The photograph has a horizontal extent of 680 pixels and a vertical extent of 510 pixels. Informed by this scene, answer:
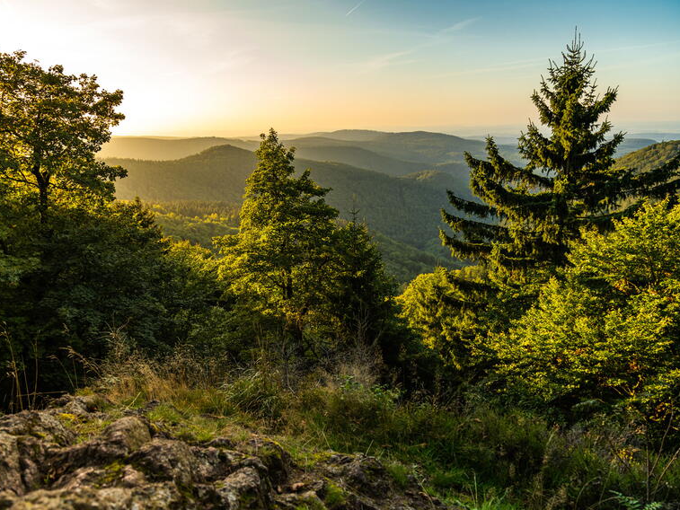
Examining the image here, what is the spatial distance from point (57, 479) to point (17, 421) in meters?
0.66

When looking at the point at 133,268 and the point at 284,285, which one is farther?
the point at 284,285

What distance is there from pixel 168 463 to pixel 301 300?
13.0 meters

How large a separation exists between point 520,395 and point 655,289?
4502 millimetres

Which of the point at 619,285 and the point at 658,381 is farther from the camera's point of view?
the point at 619,285

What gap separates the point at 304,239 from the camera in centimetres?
1465

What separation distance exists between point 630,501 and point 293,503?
2.56m

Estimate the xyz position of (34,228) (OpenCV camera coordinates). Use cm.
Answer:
(-1130, -97, 1173)

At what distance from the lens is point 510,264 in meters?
13.0

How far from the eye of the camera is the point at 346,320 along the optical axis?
15.7m

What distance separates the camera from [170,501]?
1697 millimetres

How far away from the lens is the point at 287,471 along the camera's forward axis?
8.78ft

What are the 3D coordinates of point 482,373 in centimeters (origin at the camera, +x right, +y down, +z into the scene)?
(663, 556, 1558)

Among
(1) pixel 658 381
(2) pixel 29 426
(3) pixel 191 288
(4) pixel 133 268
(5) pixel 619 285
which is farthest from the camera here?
(3) pixel 191 288

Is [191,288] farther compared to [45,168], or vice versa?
[191,288]

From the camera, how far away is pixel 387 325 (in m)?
15.2

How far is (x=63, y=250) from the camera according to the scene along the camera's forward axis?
414 inches

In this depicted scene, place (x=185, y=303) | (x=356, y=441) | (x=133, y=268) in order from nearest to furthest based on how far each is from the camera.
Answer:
1. (x=356, y=441)
2. (x=133, y=268)
3. (x=185, y=303)

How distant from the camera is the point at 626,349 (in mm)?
7952

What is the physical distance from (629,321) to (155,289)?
48.3 ft

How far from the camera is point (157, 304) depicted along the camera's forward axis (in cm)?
1132

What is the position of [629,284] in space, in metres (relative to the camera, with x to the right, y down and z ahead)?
(8.16, 0.83, 9.61)

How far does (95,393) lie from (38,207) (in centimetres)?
1183
